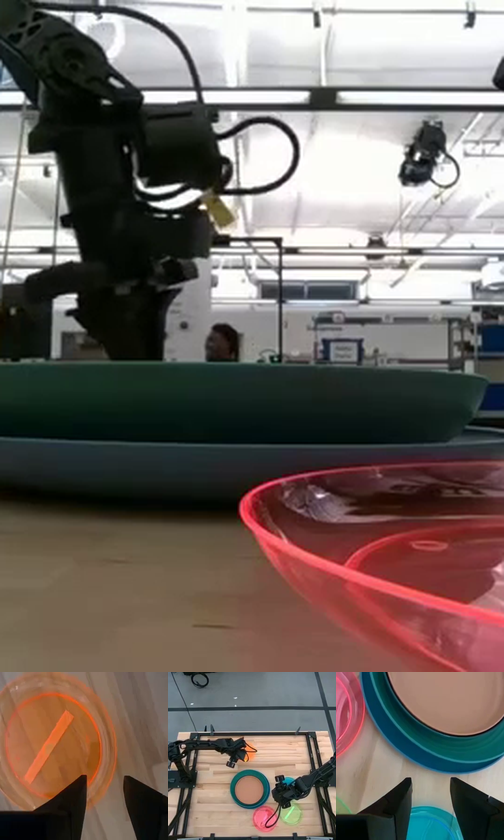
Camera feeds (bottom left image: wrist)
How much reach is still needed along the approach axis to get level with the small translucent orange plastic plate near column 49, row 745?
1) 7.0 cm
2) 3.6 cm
1
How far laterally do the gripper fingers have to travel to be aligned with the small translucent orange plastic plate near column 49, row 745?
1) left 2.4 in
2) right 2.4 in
1
